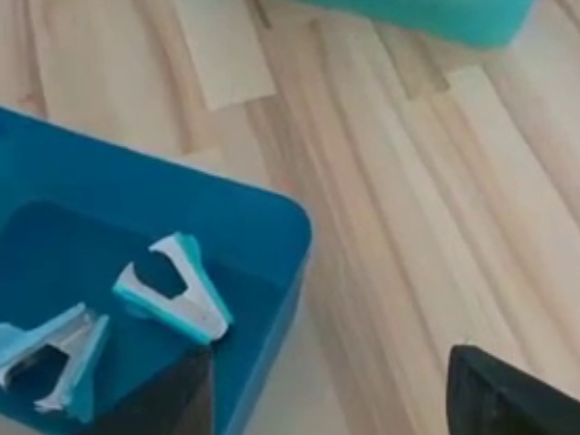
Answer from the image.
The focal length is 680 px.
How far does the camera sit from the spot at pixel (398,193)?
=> Approximately 0.363 meters.
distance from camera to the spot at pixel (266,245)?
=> Approximately 0.317 meters.
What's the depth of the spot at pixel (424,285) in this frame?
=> Approximately 0.334 meters.
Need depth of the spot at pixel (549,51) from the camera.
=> Approximately 0.408 meters.
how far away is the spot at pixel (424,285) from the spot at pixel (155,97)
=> Approximately 0.194 meters.
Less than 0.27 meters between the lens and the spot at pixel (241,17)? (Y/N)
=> N.
